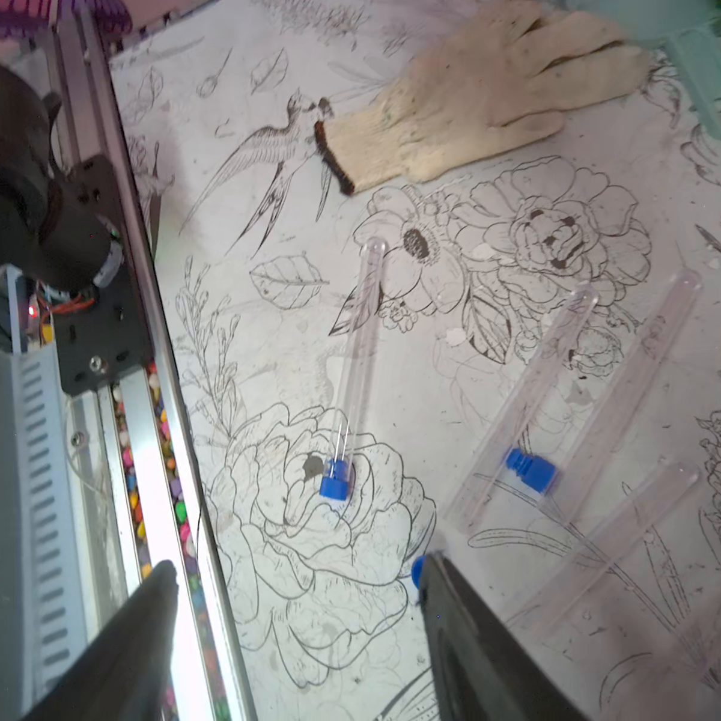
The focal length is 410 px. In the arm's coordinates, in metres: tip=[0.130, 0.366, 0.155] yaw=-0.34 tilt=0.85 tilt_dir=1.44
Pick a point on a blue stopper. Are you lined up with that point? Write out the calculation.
Blue stopper: pixel (533, 469)
Where the gripper would land if lowered vertically: (362, 545)
Error right in the image ≈ 0.090 m
Error up in the image ≈ 0.035 m
Image right, in the arm's axes = (cos(yaw), sin(yaw)) = (cos(-0.34), sin(-0.34)) = (0.943, -0.333)
Image up, in the arm's axes = (-sin(yaw), cos(yaw)) = (0.333, 0.943)
Move = error right * image right + error up * image up = 0.090 * (0.943, -0.333) + 0.035 * (0.333, 0.943) = (0.097, 0.003) m
Goal = tip + move = (0.130, 0.366) + (0.097, 0.003) = (0.227, 0.369) m
Distance to move = sqrt(0.097^2 + 0.003^2) = 0.097 m
Lined up (within 0.02 m)? 0.097 >= 0.02, so no
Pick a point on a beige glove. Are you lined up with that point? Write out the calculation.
Beige glove: pixel (473, 101)
Where the gripper would land if lowered vertically: (362, 545)
Error right in the image ≈ 0.092 m
Error up in the image ≈ 0.265 m
Image right, in the arm's axes = (cos(yaw), sin(yaw)) = (cos(-0.34), sin(-0.34)) = (0.943, -0.333)
Image up, in the arm's axes = (-sin(yaw), cos(yaw)) = (0.333, 0.943)
Move = error right * image right + error up * image up = 0.092 * (0.943, -0.333) + 0.265 * (0.333, 0.943) = (0.175, 0.219) m
Goal = tip + move = (0.130, 0.366) + (0.175, 0.219) = (0.305, 0.585) m
Distance to move = sqrt(0.175^2 + 0.219^2) = 0.280 m
Lined up (within 0.02 m)? 0.280 >= 0.02, so no
